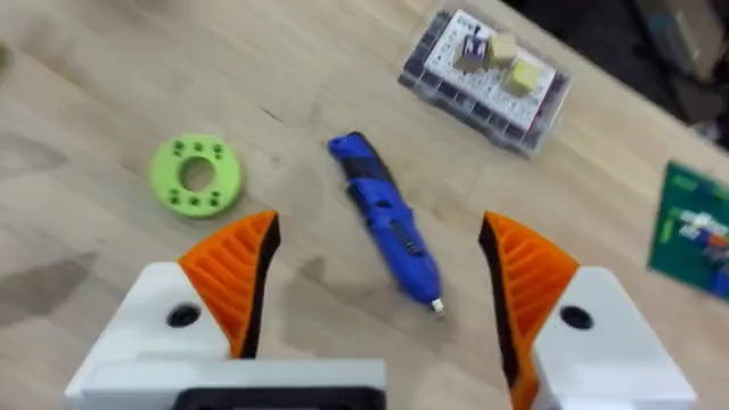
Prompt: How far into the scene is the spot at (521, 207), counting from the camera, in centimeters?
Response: 53.0

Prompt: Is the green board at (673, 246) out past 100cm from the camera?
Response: no

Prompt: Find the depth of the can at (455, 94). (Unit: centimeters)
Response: no can visible

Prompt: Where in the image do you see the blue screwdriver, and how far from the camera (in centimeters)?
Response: (387, 232), 44.8cm

